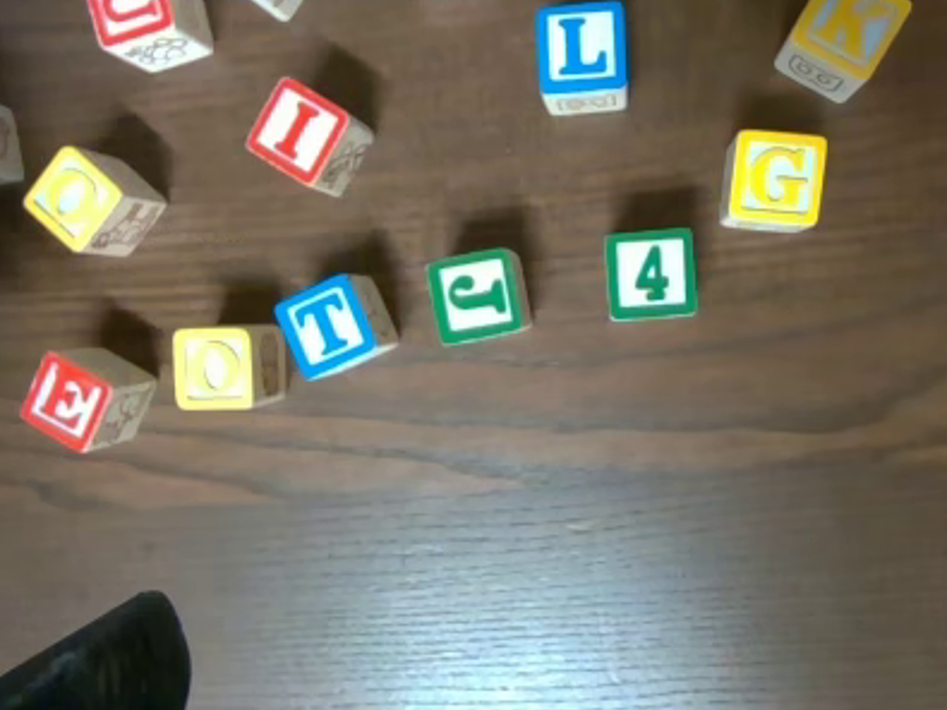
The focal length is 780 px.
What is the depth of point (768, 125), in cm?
29.2
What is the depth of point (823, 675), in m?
0.302
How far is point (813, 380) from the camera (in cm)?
29.6
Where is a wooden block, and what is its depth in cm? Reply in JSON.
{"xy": [310, 140], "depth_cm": 27.8}
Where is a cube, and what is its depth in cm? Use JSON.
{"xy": [336, 325], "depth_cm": 28.1}
